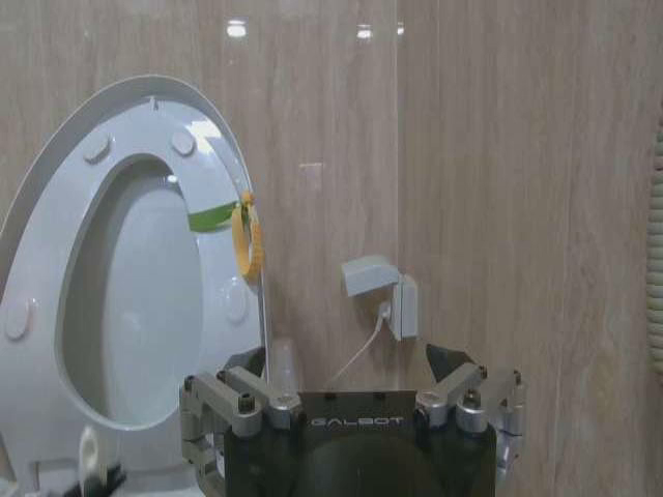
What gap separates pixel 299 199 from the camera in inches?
30.74

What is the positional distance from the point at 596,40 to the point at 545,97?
0.060 meters

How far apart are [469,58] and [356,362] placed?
0.525 m

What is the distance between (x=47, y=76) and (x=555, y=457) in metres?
1.044

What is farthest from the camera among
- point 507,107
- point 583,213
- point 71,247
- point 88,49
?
point 88,49

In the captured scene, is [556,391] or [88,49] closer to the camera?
[556,391]

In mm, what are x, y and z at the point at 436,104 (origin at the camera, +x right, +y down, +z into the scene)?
(179, -203, 608)

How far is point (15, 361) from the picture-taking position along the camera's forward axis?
1.442ft

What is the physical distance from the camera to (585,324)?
0.949ft

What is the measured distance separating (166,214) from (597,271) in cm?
54.9

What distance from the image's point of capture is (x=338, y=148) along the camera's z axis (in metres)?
0.779

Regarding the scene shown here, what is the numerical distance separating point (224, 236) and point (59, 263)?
239 millimetres

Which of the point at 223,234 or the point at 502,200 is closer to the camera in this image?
the point at 502,200

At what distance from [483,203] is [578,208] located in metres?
0.160

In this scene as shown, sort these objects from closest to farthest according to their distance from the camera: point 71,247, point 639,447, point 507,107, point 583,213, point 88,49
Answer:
point 639,447 → point 583,213 → point 507,107 → point 71,247 → point 88,49

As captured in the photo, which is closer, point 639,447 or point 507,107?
point 639,447

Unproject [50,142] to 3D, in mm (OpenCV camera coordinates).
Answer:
(-448, -129, 514)

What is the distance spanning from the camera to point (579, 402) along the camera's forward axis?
29.4 cm

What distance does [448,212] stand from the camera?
1.842 ft

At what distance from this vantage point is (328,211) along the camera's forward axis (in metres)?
0.783

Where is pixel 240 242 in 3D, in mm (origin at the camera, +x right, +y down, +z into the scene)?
(-129, -10, 447)

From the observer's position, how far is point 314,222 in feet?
2.568

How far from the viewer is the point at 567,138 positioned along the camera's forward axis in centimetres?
31.4
